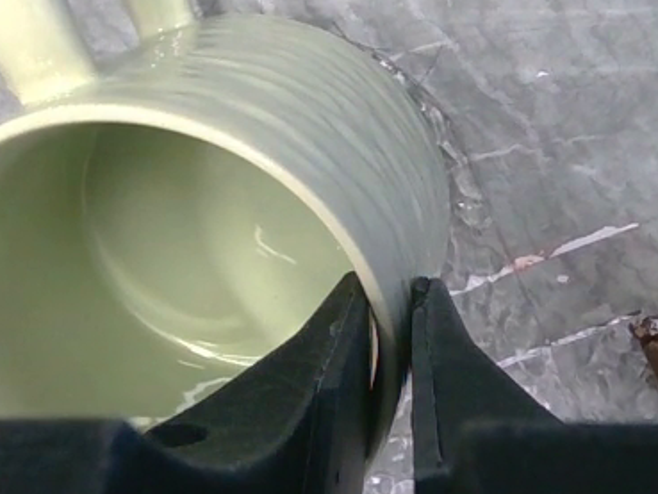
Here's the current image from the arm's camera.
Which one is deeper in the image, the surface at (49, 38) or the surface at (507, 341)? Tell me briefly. The more distant is the surface at (507, 341).
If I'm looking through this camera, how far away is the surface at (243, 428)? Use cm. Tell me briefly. Around 8.0cm.
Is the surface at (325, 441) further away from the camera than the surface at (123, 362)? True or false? False.
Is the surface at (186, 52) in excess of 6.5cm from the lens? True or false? True.
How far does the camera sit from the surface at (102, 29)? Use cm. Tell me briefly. Approximately 21.2cm.
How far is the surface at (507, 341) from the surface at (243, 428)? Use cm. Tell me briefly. They're about 15.8cm apart.
